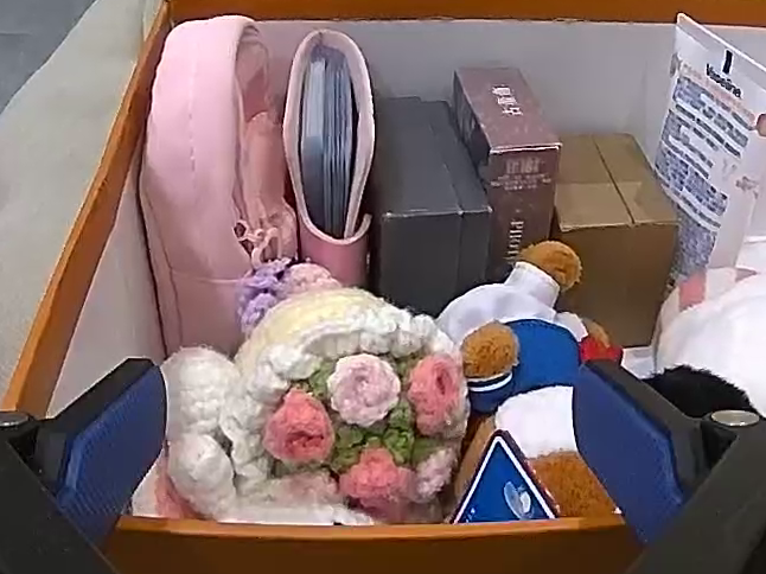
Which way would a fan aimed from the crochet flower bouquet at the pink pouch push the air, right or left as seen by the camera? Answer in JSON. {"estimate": "left"}
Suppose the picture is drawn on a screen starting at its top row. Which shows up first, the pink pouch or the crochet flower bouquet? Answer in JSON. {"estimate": "the pink pouch"}
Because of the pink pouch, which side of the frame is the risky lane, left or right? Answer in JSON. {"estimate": "left"}
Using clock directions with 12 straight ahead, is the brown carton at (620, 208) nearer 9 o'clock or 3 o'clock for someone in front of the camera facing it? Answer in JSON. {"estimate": "9 o'clock"}
